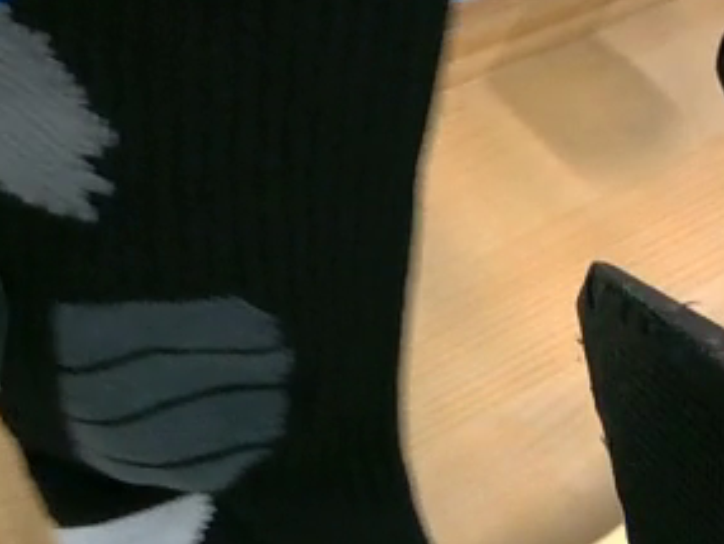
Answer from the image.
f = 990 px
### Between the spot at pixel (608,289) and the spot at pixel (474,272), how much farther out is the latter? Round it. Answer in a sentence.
Behind the spot at pixel (608,289), at a greater camera distance, sits the spot at pixel (474,272), by 11 in.

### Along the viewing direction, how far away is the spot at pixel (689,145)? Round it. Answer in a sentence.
From the lens, the spot at pixel (689,145) is about 19 in away.

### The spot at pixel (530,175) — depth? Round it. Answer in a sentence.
The spot at pixel (530,175) is at a depth of 18 in.

